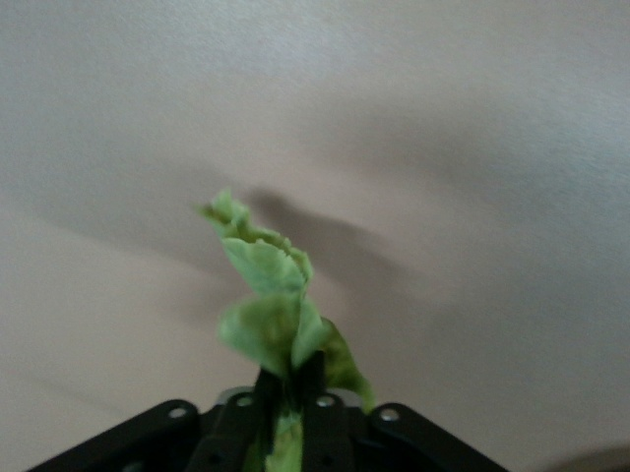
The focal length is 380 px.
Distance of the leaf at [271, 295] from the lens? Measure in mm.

144

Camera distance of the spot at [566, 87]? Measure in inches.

6.4

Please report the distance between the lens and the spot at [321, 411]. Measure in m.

0.113

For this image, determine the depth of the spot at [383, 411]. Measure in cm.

11.1

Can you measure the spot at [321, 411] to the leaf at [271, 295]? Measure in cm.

4.7

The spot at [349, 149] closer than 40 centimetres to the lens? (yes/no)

Yes

